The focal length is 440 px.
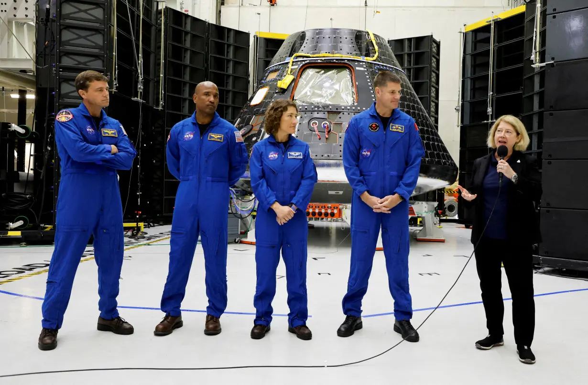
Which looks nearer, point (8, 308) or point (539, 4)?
point (8, 308)

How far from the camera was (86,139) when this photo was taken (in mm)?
2955

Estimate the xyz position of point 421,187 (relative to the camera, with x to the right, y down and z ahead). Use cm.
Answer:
(189, -8, 659)

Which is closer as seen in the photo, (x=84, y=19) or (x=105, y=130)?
(x=105, y=130)

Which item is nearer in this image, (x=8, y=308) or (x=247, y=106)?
(x=8, y=308)

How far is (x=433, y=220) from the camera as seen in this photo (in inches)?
345

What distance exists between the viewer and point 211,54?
36.0ft

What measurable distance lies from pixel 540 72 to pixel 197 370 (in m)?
7.43

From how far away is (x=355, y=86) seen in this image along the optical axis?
6207mm

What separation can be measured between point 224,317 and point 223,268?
1.79 ft

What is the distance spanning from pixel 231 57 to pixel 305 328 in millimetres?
9540

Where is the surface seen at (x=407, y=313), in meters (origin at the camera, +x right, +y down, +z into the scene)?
(0.78, 0.84, 3.07)

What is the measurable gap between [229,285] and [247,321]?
1205 millimetres

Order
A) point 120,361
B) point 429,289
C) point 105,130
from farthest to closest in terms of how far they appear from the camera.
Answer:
point 429,289
point 105,130
point 120,361

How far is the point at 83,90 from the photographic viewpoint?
2949mm

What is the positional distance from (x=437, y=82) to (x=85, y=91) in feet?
33.7

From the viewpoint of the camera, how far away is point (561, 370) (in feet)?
8.19

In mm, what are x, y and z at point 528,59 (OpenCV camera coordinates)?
(4337, -2453, 8211)

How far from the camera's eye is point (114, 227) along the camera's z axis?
301cm

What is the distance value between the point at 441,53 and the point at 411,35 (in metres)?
1.19

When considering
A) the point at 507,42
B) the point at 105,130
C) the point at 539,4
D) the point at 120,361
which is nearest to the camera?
the point at 120,361

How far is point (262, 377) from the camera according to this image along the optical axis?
233cm

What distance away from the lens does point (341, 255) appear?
6508 mm
